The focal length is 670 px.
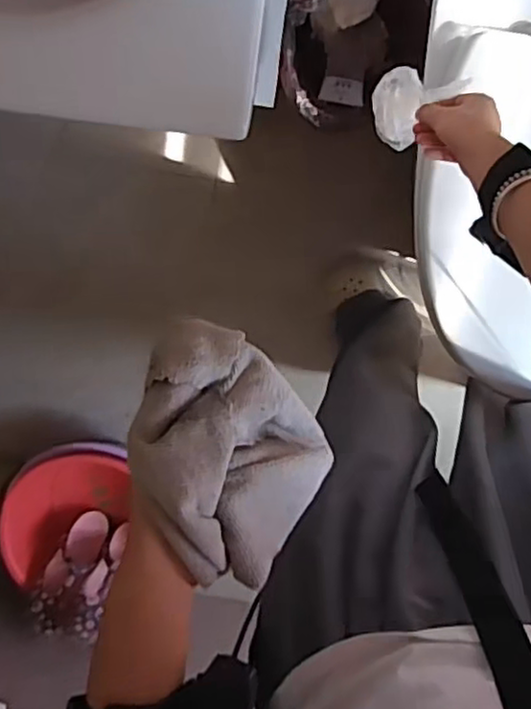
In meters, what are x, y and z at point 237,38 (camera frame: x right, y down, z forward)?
(-0.020, -0.225, 0.447)

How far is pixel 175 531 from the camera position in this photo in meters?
0.430

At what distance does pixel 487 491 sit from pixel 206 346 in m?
0.372

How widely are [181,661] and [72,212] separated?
4.443 feet

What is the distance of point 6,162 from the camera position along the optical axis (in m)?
1.506

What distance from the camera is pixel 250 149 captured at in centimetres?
122.8

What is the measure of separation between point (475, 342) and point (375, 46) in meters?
0.552

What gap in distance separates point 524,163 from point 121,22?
1.030 feet

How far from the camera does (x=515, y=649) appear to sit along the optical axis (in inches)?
18.68

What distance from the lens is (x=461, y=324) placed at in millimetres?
878

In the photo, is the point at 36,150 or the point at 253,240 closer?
the point at 253,240

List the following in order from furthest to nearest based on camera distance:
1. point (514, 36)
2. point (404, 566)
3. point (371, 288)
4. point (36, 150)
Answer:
1. point (36, 150)
2. point (371, 288)
3. point (514, 36)
4. point (404, 566)

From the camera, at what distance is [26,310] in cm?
170.6

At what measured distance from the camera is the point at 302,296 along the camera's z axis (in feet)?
4.520

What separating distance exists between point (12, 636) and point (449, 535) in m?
1.093

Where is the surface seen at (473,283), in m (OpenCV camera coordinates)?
(0.269, -0.096, 0.849)

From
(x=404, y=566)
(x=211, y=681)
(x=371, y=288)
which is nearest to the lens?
(x=211, y=681)

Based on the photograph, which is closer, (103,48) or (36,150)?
(103,48)

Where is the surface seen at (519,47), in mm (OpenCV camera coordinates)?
(312, -376, 752)

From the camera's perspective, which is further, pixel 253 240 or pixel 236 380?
pixel 253 240

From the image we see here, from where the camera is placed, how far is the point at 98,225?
1.640 meters

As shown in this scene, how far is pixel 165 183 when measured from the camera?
4.275 ft

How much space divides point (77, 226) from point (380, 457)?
113.7 centimetres
